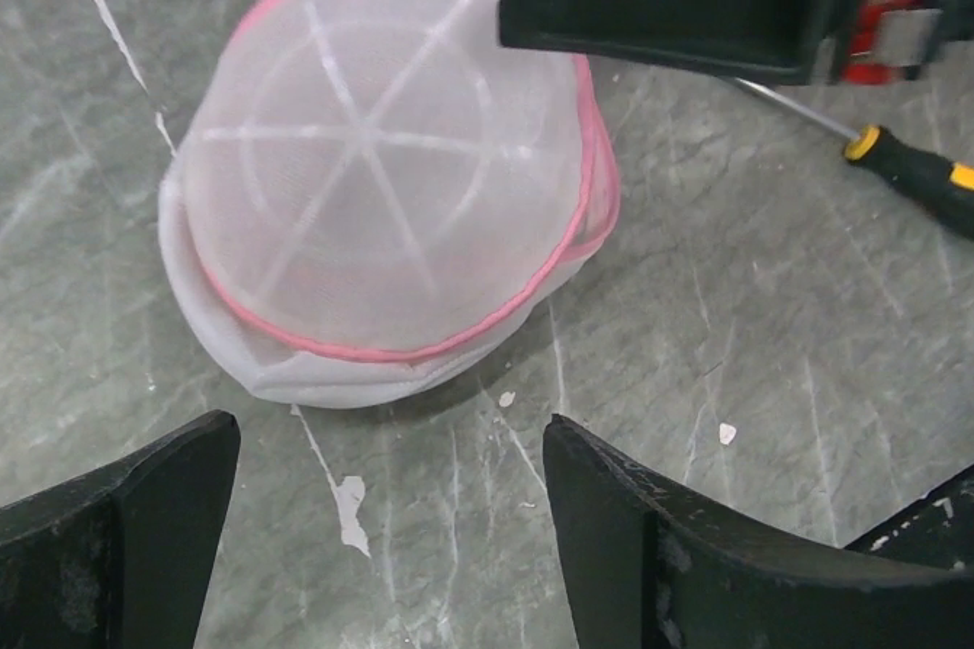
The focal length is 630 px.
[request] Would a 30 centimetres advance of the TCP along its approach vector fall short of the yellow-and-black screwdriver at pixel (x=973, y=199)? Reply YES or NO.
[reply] NO
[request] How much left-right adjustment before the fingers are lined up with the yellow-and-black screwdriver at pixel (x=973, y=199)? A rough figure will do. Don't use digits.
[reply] right twenty-eight centimetres
